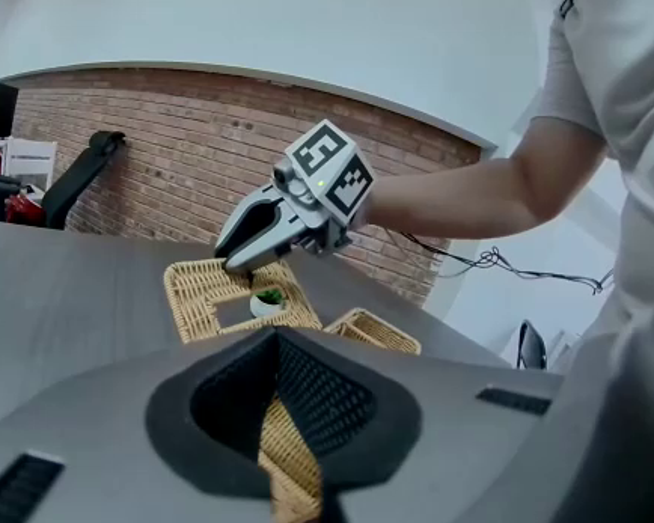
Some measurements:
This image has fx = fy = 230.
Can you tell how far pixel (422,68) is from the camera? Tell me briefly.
Estimated at 70.4 cm.
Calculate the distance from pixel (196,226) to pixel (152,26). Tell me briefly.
Approximately 115.9 cm.
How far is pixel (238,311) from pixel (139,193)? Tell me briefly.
Roughly 114.6 cm in a straight line.
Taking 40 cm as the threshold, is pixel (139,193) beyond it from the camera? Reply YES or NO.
YES
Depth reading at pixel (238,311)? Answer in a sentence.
It's roughly 42.0 cm from the lens.
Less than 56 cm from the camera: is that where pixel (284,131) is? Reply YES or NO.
NO
